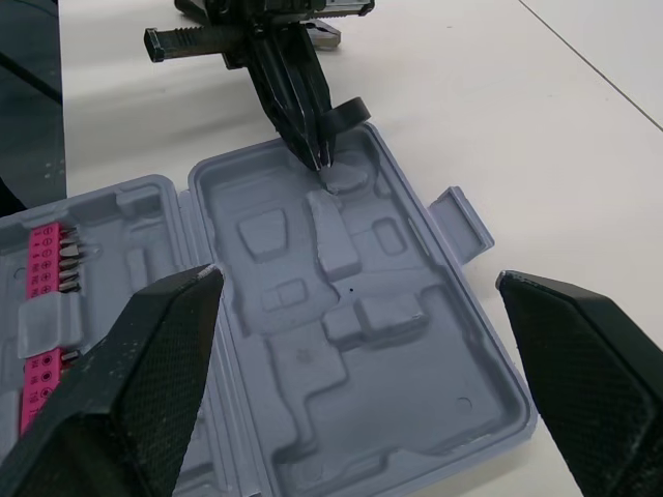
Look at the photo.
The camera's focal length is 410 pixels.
(1) Guess how far the spot at column 599, row 380 is from the lens. In centimetres, please. Leave out the unit.
Solution: 6.6
(2) Find the real distance, not the image one, between the spot at column 147, row 480 and the spot at column 322, row 477. In centimetres, please. Leave out the unit.
Solution: 12.9
(3) camera to the spot at column 322, row 477 distance pls
In centimetres, please. Leave out the unit.
Solution: 17.2
